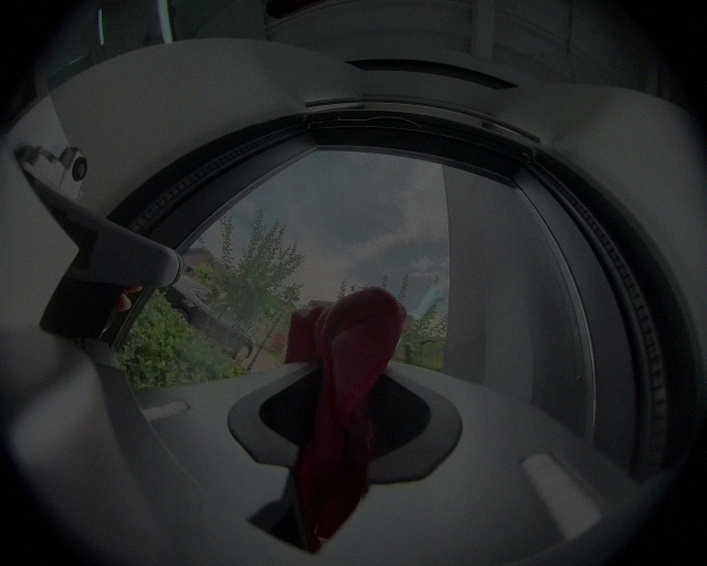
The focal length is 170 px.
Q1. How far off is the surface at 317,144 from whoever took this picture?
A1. 0.460 m

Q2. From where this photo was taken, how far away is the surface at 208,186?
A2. 0.225 m

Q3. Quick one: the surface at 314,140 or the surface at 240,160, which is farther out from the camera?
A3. the surface at 314,140

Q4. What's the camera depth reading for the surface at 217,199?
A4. 0.252 m

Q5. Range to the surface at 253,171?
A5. 0.306 m

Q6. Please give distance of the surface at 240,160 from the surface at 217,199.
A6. 0.097 m

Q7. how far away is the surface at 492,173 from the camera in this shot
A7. 0.340 m

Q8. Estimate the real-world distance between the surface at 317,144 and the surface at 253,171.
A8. 0.279 m

